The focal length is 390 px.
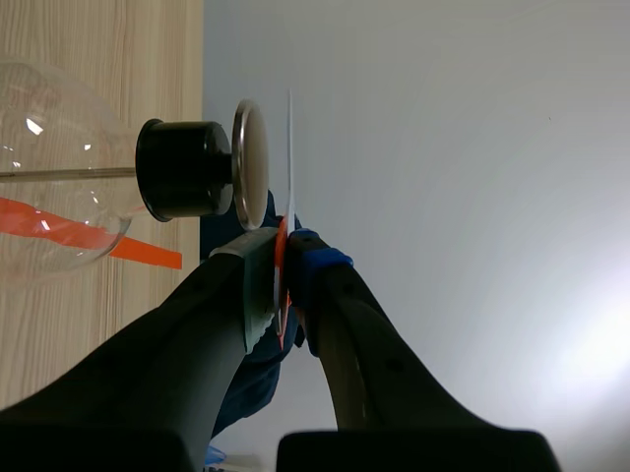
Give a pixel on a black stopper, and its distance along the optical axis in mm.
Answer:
[182, 170], 131 mm

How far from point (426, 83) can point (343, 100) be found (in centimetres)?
19.8

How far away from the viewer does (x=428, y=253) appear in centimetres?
114.3

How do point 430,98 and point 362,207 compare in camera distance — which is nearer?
point 430,98

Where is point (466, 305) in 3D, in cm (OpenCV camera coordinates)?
(47.7, 23.5, 125.9)

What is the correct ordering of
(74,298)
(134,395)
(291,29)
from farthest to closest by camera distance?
(291,29), (74,298), (134,395)

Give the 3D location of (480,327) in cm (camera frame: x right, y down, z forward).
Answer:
(55.2, 32.5, 132.0)

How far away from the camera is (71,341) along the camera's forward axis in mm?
264

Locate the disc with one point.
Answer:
[290, 147]

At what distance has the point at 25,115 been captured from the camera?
233mm

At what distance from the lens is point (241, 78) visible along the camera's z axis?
0.886m

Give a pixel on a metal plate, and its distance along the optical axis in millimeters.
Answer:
(248,162), 139 millimeters

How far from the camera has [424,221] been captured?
3.556ft

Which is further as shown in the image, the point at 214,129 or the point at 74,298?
the point at 74,298

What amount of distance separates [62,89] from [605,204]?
1.236 m

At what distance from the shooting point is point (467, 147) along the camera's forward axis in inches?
38.17

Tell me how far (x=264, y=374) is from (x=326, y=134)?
0.596 metres

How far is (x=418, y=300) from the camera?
1250 millimetres

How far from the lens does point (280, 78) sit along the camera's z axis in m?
0.887

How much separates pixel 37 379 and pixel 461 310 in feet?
4.049
